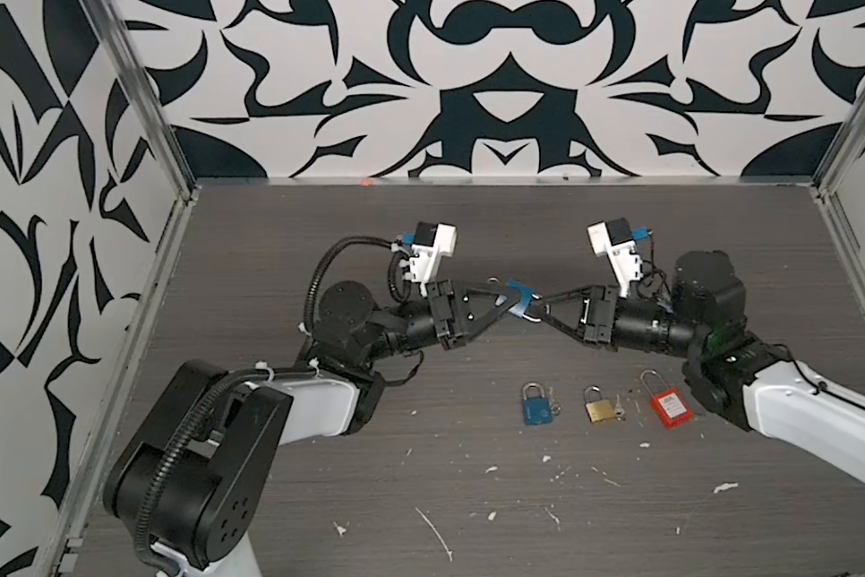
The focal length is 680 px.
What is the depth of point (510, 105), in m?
1.17
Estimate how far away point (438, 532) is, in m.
0.85
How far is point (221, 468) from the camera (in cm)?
48.6
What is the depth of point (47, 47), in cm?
89.3
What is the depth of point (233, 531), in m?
0.50
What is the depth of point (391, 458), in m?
0.92
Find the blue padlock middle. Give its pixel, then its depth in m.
(538, 409), 0.950 m
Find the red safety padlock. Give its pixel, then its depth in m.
(670, 414), 0.936 m
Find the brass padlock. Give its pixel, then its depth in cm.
(598, 408), 96.5 cm
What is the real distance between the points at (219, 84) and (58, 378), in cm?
51.4
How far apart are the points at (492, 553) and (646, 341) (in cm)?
34.1
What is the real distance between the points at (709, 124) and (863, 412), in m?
0.76
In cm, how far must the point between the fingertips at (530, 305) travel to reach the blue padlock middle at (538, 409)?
23.3
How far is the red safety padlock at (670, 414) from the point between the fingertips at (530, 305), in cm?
30.3
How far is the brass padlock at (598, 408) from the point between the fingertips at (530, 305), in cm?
26.7
